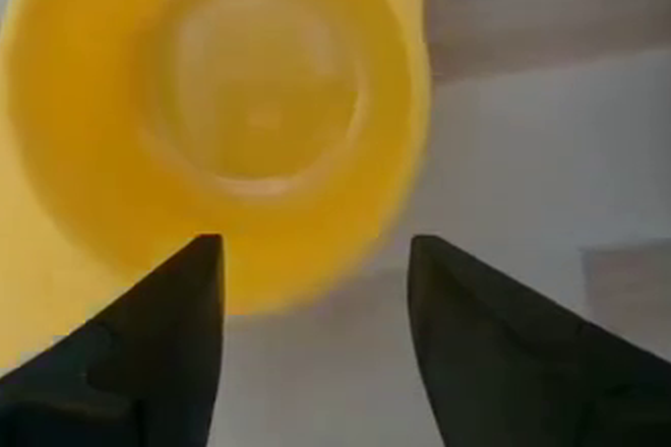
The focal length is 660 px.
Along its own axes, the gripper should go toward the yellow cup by 2.4 cm left and 1.0 cm up.
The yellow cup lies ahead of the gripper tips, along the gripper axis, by 6.0 cm.
